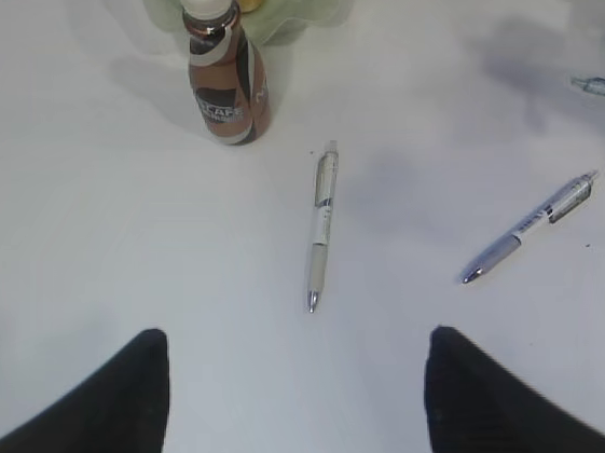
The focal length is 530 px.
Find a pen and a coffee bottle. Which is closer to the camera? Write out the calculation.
Pen: pixel (575, 192), depth ~ 42.6 cm
Coffee bottle: pixel (225, 65), depth ~ 36.4 cm
Depths: 36.4 < 42.6
Closer: coffee bottle
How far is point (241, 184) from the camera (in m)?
0.45
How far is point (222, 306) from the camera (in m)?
0.42
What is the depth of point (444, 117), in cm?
46.2
